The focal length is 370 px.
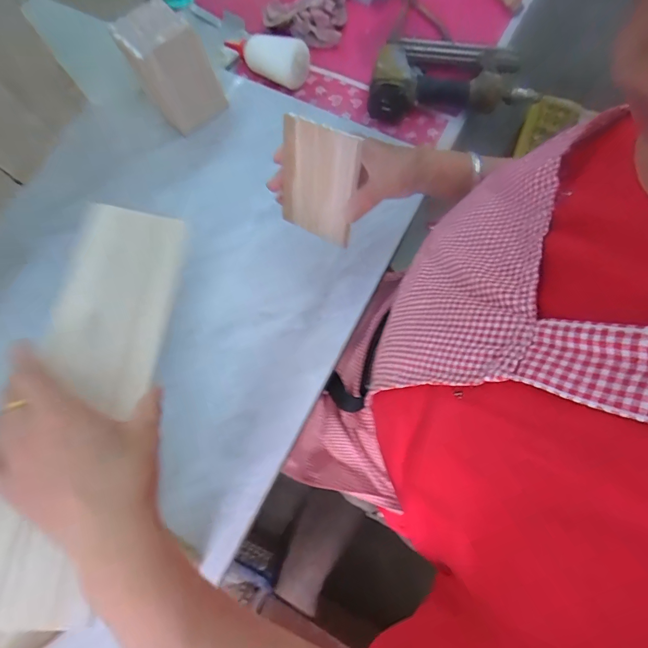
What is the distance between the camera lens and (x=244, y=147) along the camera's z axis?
0.568m

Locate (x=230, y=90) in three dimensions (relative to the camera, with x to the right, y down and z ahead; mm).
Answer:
(-142, -354, 556)

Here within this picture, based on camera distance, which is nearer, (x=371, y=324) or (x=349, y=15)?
(x=371, y=324)

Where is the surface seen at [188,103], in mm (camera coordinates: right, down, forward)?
(-196, -320, 534)

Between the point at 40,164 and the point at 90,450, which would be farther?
the point at 40,164

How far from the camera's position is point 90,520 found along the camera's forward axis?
0.212 meters

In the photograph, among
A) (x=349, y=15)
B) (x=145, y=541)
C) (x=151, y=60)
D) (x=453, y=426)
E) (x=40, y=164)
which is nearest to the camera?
(x=453, y=426)

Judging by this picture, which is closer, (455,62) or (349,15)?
(455,62)

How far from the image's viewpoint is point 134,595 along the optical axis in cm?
20.5

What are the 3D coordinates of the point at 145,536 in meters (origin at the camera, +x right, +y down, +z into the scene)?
(-0.106, 0.126, 0.218)

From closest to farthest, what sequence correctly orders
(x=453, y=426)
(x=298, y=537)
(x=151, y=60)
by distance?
(x=453, y=426) → (x=151, y=60) → (x=298, y=537)

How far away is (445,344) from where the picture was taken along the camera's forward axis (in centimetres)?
31.1

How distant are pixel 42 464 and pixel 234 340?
265 millimetres

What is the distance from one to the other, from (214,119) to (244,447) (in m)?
0.483

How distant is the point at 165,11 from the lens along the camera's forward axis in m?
0.498

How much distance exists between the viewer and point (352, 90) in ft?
1.974

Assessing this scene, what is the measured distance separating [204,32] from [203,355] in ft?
1.870

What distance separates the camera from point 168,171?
21.53 inches

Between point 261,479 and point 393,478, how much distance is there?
0.254 metres

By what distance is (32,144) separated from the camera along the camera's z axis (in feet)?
1.752

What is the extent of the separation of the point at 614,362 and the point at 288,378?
355mm

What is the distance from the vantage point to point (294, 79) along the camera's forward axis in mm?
599

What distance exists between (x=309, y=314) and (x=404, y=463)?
0.947 feet
